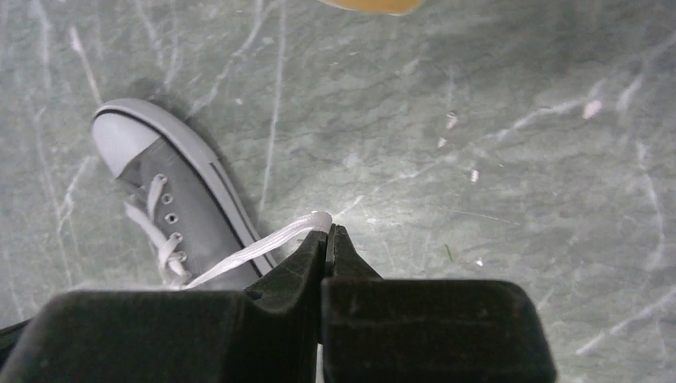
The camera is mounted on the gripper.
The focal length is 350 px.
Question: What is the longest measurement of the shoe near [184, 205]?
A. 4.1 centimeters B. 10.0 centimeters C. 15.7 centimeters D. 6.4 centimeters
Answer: C.

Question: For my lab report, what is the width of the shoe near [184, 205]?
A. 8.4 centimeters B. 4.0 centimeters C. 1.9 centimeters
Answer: A.

